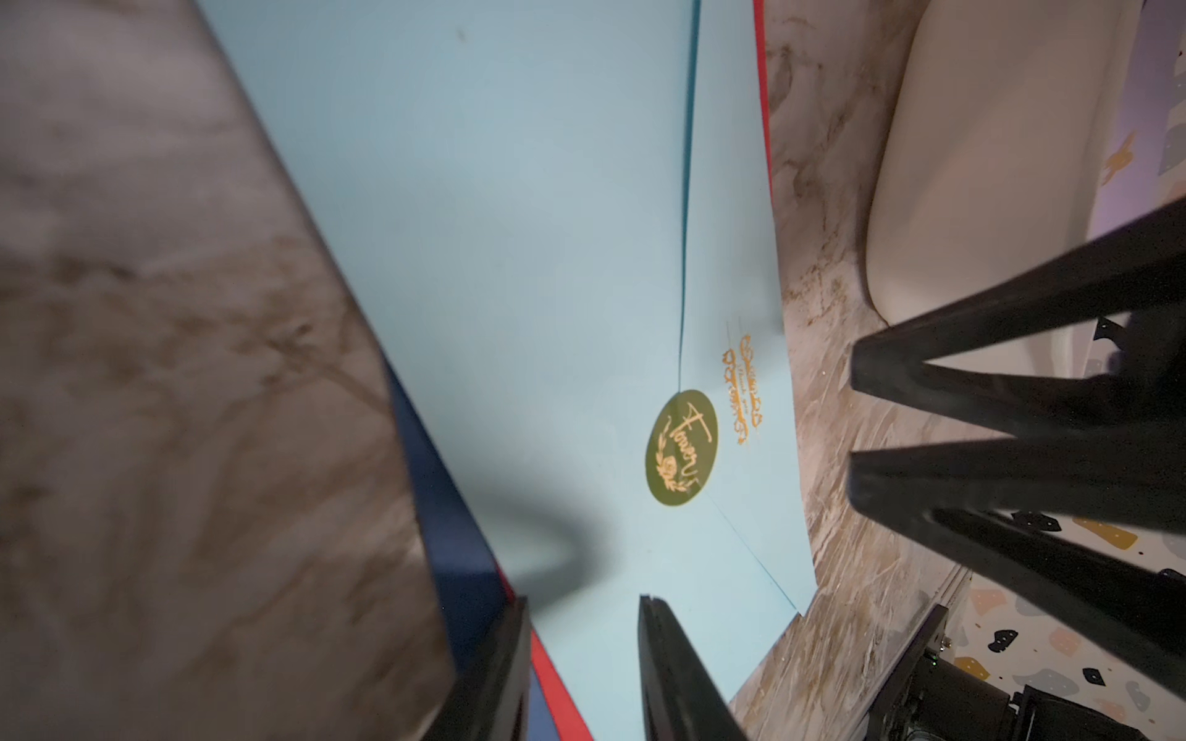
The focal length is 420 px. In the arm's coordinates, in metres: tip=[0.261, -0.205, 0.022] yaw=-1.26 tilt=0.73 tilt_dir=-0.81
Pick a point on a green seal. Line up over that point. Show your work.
Green seal: pixel (681, 446)
Where the gripper would land: (563, 597)
Gap right in the picture ≈ 0.041 m
Gap up in the picture ≈ 0.028 m
Picture right, in the arm's axes = (cos(yaw), sin(yaw)) = (cos(-1.26), sin(-1.26)) = (0.306, -0.952)
Picture up, in the arm's axes = (-sin(yaw), cos(yaw)) = (0.952, 0.306)
Move = gap right × picture right + gap up × picture up = 0.041 × (0.306, -0.952) + 0.028 × (0.952, 0.306) = (0.039, -0.030) m
New position = tip + move = (0.261, -0.205) + (0.039, -0.030) = (0.300, -0.235) m
Length of the move = √(0.039² + (-0.030)²) = 0.049 m
Lined up before the move (within 0.02 m)? 0.049 ≥ 0.02, so no
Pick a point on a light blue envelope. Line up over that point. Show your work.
Light blue envelope: pixel (500, 171)
Where the gripper would land: (563, 597)
Gap right in the picture ≈ -0.016 m
Gap up in the picture ≈ 0.088 m
Picture right, in the arm's axes = (cos(yaw), sin(yaw)) = (cos(-1.26), sin(-1.26)) = (0.306, -0.952)
Picture up, in the arm's axes = (-sin(yaw), cos(yaw)) = (0.952, 0.306)
Move = gap right × picture right + gap up × picture up = -0.016 × (0.306, -0.952) + 0.088 × (0.952, 0.306) = (0.079, 0.042) m
New position = tip + move = (0.261, -0.205) + (0.079, 0.042) = (0.340, -0.163) m
Length of the move = √(0.079² + 0.042²) = 0.089 m
Lined up before the move (within 0.02 m)? 0.089 ≥ 0.02, so no
